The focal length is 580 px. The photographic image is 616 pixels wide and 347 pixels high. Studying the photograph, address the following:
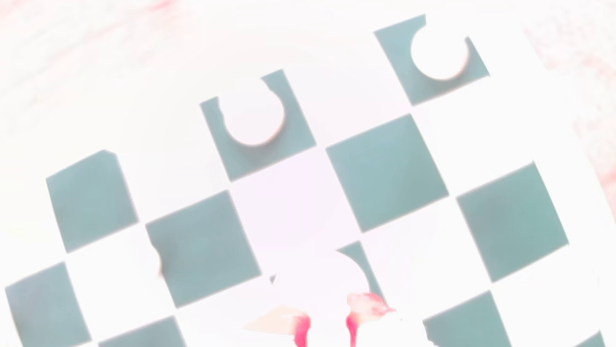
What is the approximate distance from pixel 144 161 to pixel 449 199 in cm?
11.9

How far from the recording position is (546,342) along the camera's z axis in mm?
194

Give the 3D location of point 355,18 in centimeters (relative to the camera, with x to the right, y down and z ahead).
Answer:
(2.0, -6.3, 22.9)

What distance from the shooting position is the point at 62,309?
21.3 cm

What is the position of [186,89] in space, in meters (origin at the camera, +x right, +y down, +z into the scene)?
(-0.049, -0.034, 0.228)

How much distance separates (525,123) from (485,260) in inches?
2.22

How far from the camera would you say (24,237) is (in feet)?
0.711

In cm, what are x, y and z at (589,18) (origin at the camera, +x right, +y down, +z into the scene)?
(12.7, -7.0, 22.0)

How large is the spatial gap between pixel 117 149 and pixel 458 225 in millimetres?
137

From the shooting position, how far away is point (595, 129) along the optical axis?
0.688 ft

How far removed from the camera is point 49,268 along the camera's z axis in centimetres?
21.7

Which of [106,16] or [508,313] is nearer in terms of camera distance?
[508,313]

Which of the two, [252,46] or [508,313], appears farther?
[252,46]

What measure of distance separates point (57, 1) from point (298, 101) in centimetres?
13.3

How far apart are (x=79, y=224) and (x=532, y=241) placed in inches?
7.04

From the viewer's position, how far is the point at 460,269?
0.203m

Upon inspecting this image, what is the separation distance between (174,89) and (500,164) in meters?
0.132

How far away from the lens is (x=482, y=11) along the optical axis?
0.737 ft

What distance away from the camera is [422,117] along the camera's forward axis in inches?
8.54

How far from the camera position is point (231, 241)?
213mm
